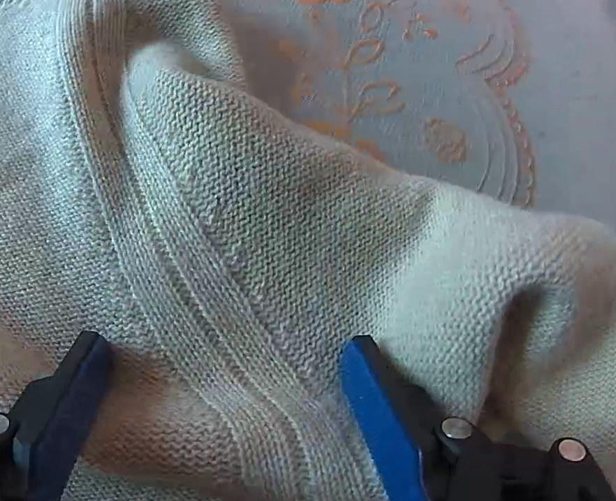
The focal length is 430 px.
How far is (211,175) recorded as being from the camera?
110 mm

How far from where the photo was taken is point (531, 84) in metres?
0.193

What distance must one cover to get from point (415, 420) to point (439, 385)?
19mm

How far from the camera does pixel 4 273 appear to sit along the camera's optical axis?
10.3 centimetres

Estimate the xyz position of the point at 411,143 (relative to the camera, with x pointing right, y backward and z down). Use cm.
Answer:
(4.2, -16.2, -4.1)

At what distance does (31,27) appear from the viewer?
5.04 inches

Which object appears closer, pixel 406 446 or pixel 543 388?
pixel 406 446

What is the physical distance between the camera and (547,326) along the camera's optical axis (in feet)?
0.309

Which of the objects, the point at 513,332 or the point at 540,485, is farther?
the point at 513,332

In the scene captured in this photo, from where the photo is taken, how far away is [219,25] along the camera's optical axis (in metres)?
0.133

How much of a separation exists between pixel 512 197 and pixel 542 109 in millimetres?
63

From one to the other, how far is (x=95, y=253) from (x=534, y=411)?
13.2 centimetres

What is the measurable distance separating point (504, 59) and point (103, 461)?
24.0 cm

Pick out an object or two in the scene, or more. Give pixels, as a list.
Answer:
- table [584, 32]

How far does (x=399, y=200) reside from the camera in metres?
0.116

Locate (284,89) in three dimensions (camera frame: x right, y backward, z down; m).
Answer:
(-0.008, -0.156, -0.061)

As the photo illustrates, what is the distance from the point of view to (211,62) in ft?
0.422

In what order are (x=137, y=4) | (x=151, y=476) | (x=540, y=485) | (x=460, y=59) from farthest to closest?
(x=460, y=59), (x=137, y=4), (x=151, y=476), (x=540, y=485)
